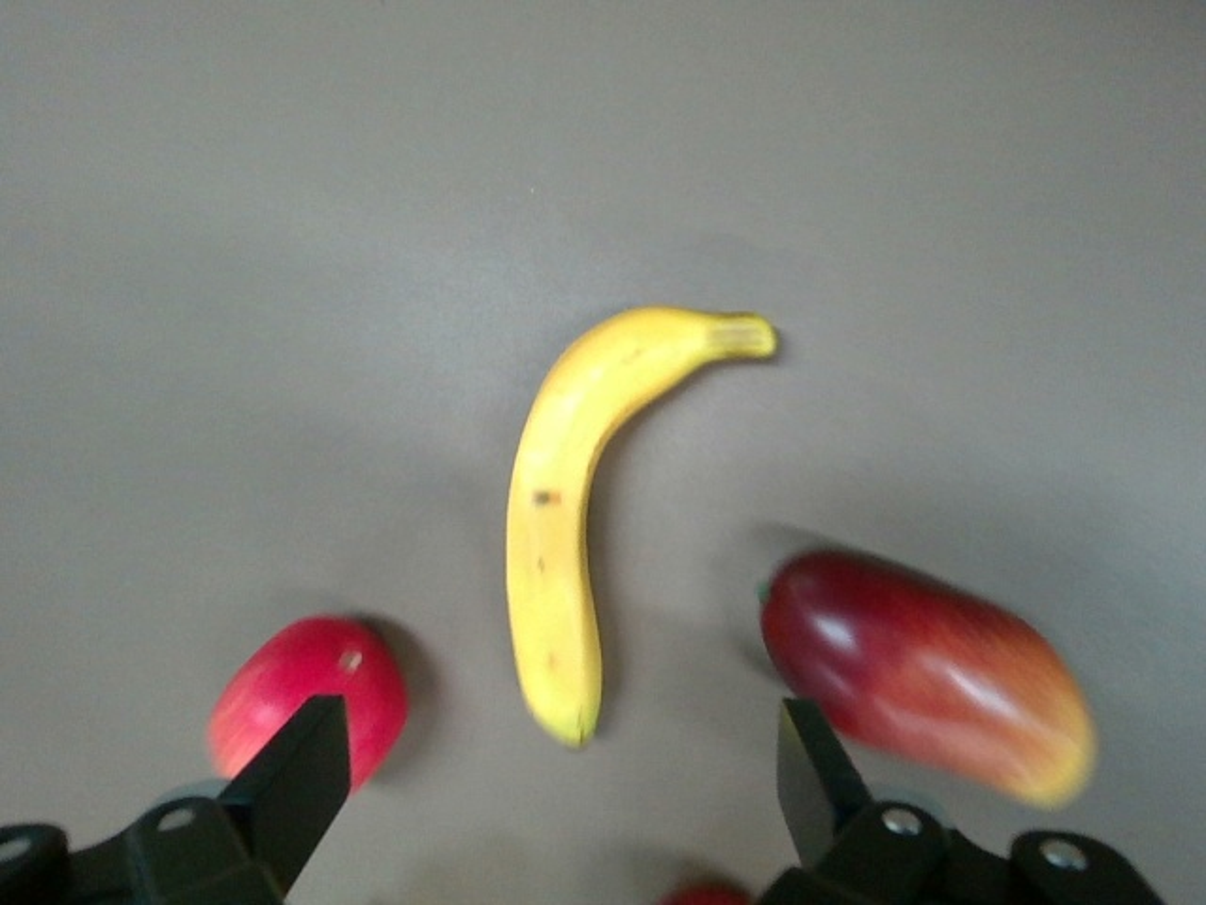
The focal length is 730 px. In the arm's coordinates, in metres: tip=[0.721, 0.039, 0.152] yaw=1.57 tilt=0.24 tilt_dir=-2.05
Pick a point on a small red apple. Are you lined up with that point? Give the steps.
Small red apple: pixel (328, 655)
Spot straight below the gripper: (664, 610)
Gap right in the image ≈ -0.134 m
Gap up in the image ≈ -0.013 m
Image right, in the arm's axes = (cos(yaw), sin(yaw)) = (cos(1.57), sin(1.57)) = (0.001, 1.000)
Image up, in the arm's axes = (-sin(yaw), cos(yaw)) = (-1.000, 0.001)
Move = gap right * image right + gap up * image up = -0.134 * (0.001, 1.000) + (-0.013) * (-1.000, 0.001) = (0.013, -0.134) m
Goal = tip + move = (0.721, 0.039) + (0.013, -0.134) = (0.734, -0.095) m
Length of the move = sqrt(0.013^2 + (-0.134)^2) = 0.135 m
Lined up (within 0.02 m)? 0.135 >= 0.02, so no
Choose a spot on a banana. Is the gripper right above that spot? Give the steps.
Banana: pixel (637, 353)
Spot straight below the gripper: (664, 610)
Gap right in the image ≈ -0.002 m
Gap up in the image ≈ 0.106 m
Image right, in the arm's axes = (cos(yaw), sin(yaw)) = (cos(1.57), sin(1.57)) = (0.001, 1.000)
Image up, in the arm's axes = (-sin(yaw), cos(yaw)) = (-1.000, 0.001)
Move = gap right * image right + gap up * image up = -0.002 * (0.001, 1.000) + 0.106 * (-1.000, 0.001) = (-0.106, -0.002) m
Goal = tip + move = (0.721, 0.039) + (-0.106, -0.002) = (0.615, 0.037) m
Length of the move = sqrt((-0.106)^2 + (-0.002)^2) = 0.106 m
Lined up (within 0.02 m)? 0.106 >= 0.02, so no
